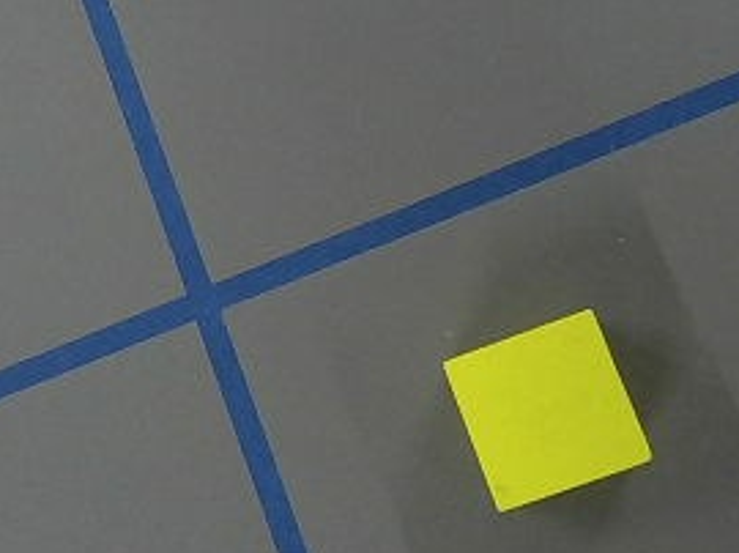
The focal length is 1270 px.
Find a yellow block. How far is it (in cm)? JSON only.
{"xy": [551, 425], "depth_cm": 39.6}
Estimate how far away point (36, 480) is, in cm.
47.0
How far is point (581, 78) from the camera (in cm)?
46.8
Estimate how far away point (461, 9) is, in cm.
48.1
